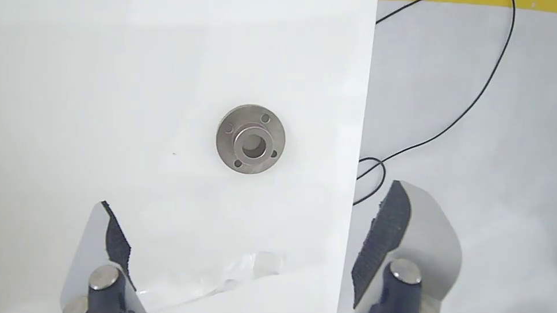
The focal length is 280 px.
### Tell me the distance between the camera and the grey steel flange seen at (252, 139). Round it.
21 cm.

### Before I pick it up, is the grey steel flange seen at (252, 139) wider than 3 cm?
Yes.

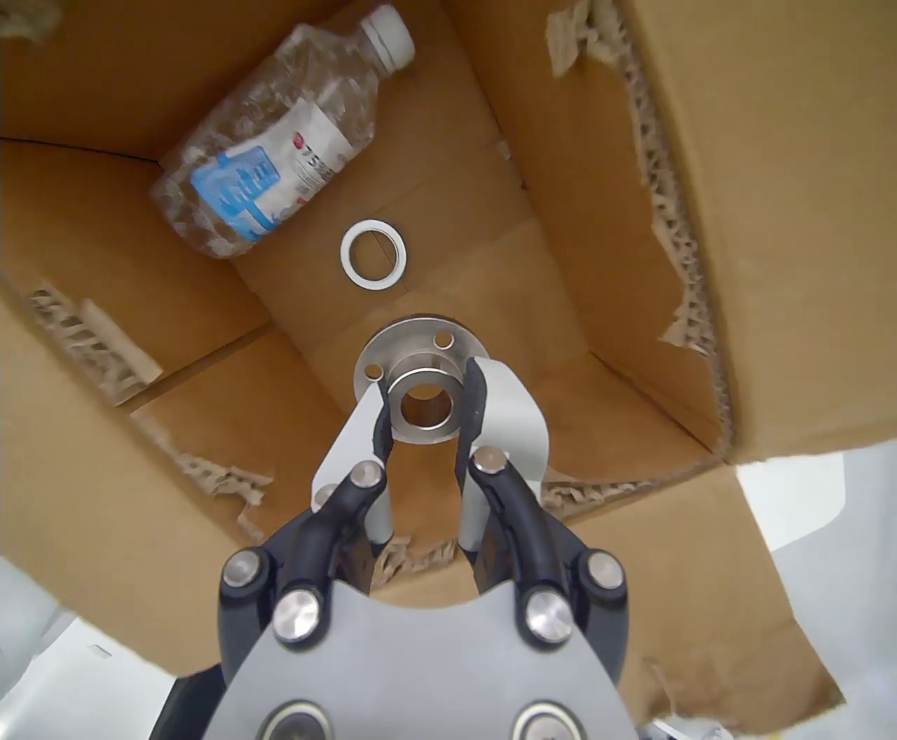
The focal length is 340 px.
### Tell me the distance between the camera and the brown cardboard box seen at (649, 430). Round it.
17 cm.

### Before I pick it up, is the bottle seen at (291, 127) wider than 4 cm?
Yes.

